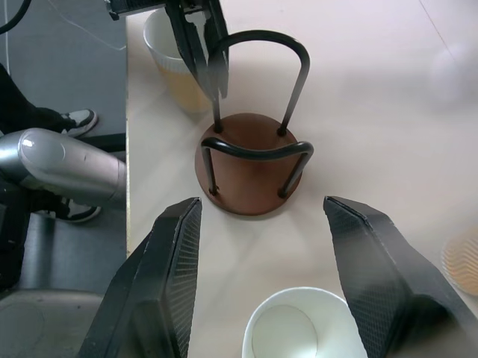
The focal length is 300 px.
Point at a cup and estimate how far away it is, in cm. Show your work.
Pixel: (187, 92)
Opposite edges: (150, 16), (197, 112)
Span in the image = √((197 - 150)² + (112 - 16)²) = 107 px
Real span ≈ 9.9 cm
Depth = focal length × real span / span in the image = 300 × 9.9 / 107 = 27.8 cm
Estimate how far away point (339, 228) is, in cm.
9.0
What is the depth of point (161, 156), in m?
0.298
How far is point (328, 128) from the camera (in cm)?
30.6
